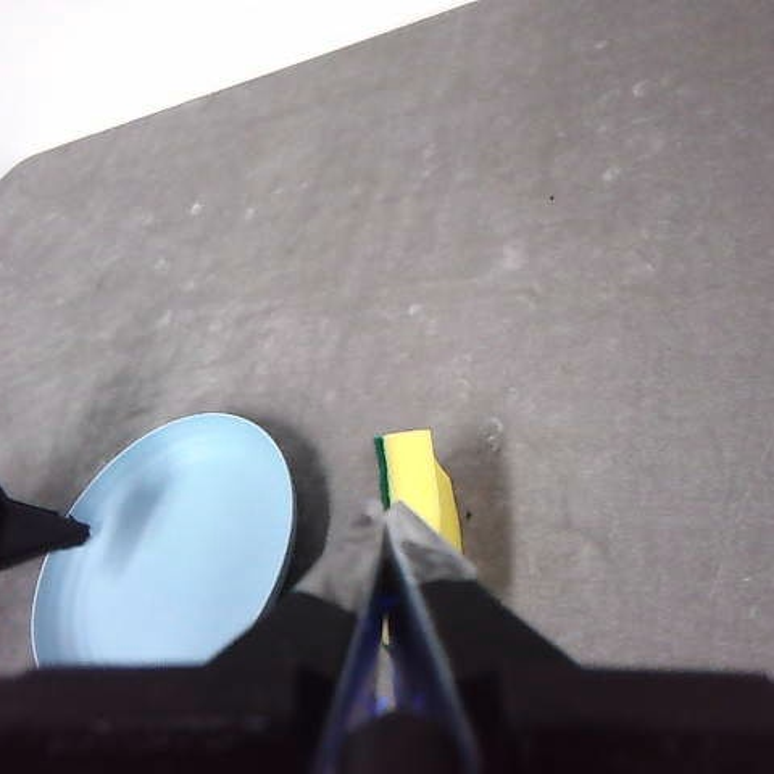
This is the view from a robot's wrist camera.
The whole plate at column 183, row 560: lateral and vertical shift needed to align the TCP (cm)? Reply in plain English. Roughly 13.1 cm to the left and 20.4 cm down.
